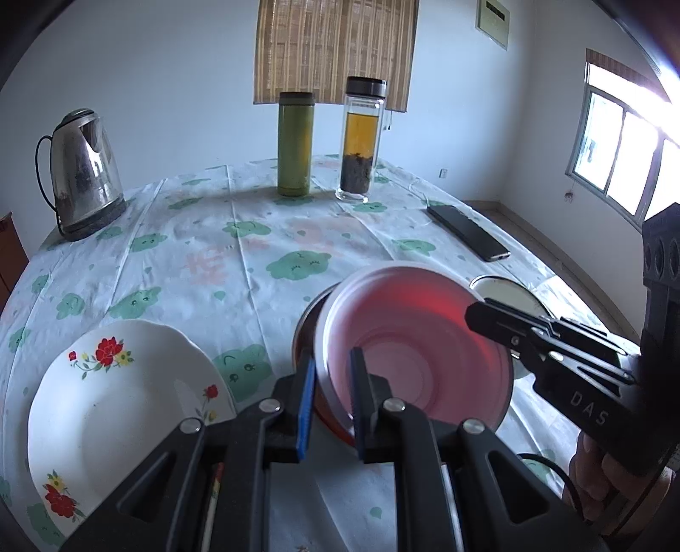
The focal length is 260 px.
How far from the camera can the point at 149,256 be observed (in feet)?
0.908

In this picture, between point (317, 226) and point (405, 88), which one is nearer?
point (317, 226)

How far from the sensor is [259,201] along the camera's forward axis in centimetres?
40.0

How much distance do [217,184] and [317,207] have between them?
0.234m

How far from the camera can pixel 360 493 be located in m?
0.123

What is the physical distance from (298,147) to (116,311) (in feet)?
1.159

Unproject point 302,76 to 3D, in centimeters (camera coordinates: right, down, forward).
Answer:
(-19.3, -140.6, 127.3)

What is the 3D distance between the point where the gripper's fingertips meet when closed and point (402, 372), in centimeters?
6.4

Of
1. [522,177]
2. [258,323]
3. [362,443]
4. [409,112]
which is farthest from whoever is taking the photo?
[522,177]

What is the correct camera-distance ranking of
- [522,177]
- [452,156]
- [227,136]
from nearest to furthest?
[227,136]
[452,156]
[522,177]

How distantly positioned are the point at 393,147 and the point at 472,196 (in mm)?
1314

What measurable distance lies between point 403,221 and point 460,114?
2338mm

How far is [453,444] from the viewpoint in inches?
2.44

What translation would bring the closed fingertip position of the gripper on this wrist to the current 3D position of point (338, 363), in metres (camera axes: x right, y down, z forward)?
(0.004, 0.007, 0.012)

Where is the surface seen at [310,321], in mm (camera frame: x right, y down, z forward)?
(-12, 18, 149)

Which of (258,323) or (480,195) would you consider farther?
(480,195)

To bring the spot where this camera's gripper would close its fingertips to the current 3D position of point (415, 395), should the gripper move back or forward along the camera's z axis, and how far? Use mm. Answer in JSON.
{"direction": "forward", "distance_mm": 32}

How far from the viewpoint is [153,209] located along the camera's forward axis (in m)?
0.377

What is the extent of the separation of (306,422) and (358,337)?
92mm

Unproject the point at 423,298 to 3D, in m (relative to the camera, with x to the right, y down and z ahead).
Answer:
(0.060, 0.005, 0.163)

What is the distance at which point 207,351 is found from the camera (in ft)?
0.623

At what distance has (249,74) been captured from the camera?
111.2 cm

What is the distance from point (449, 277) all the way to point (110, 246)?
44.3 centimetres

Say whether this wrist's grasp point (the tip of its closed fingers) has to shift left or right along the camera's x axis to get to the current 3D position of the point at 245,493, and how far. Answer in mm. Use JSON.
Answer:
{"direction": "left", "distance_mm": 19}

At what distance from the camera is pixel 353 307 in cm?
15.0

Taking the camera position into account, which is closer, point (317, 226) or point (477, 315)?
point (477, 315)

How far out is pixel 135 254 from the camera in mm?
278
